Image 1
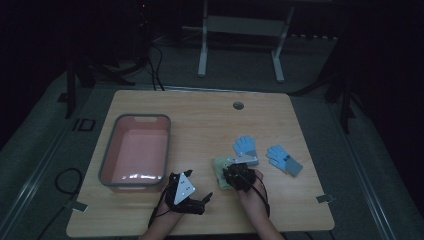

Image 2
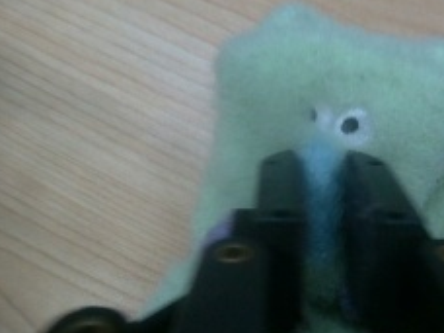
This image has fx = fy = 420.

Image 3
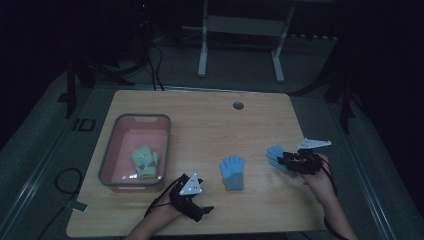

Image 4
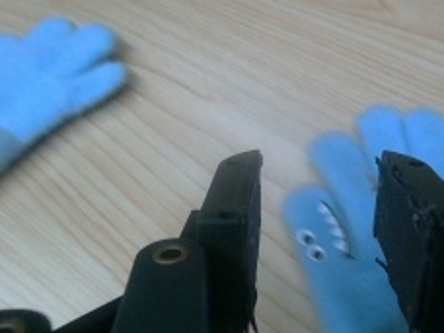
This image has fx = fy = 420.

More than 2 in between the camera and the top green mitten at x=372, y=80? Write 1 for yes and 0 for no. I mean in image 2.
1

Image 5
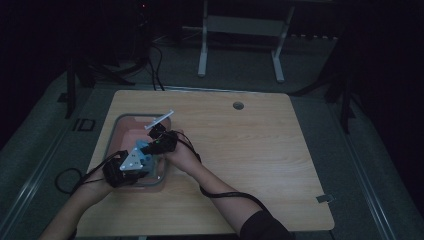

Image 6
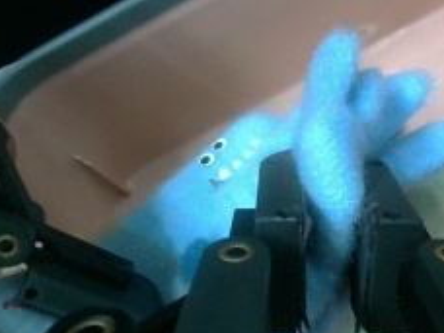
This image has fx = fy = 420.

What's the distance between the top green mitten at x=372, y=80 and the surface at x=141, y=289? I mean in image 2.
3.7 in

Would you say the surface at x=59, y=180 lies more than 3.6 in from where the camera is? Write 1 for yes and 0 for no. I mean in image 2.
1

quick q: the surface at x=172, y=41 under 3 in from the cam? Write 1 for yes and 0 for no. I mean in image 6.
0

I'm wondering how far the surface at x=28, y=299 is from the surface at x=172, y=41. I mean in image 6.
4.9 in

